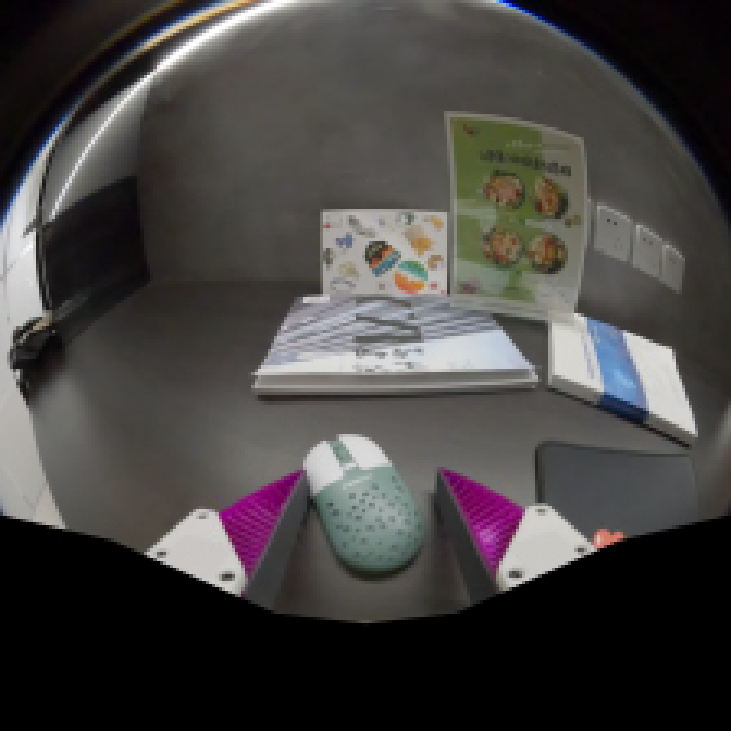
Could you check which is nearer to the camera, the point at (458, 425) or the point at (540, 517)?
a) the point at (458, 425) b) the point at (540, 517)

b) the point at (540, 517)

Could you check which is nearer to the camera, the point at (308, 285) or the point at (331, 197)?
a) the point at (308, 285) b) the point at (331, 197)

b) the point at (331, 197)

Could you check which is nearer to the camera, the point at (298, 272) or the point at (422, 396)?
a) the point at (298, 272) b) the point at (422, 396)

b) the point at (422, 396)

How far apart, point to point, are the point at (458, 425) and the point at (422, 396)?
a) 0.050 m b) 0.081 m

a) 0.050 m

